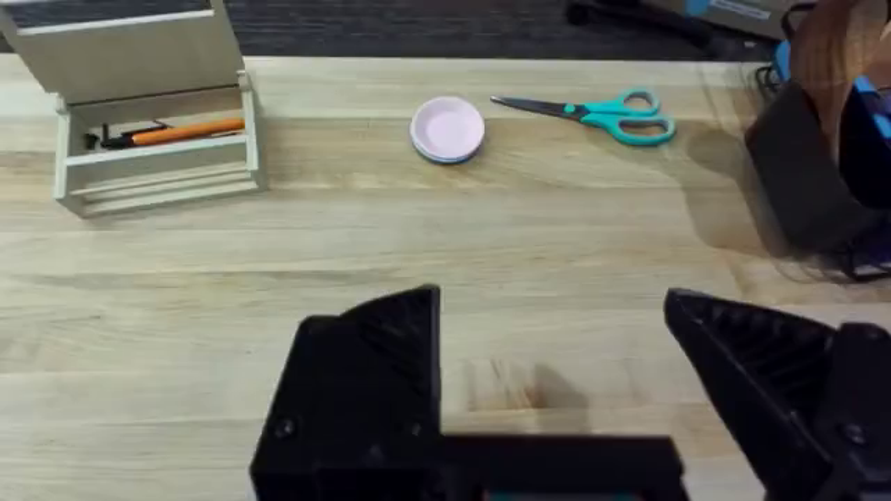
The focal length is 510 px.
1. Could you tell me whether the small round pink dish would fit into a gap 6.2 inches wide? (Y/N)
Y
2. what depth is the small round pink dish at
22.3 inches
